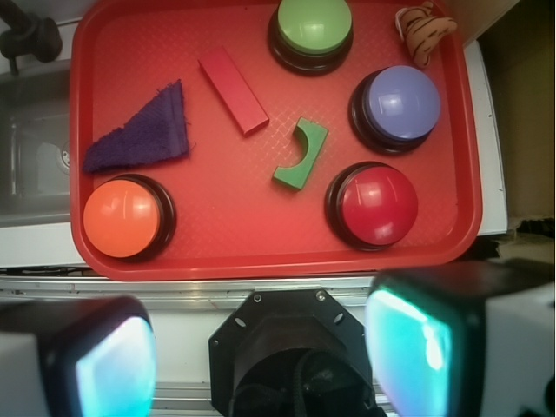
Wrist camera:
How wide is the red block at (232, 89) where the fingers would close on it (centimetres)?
The red block at (232, 89): about 2.9 centimetres.
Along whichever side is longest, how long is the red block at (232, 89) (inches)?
I'd say 3.7 inches.
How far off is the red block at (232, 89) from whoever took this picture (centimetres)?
Around 28.1 centimetres.
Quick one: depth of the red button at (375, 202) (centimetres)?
About 25.0 centimetres from the camera.
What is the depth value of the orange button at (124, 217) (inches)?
9.8 inches.
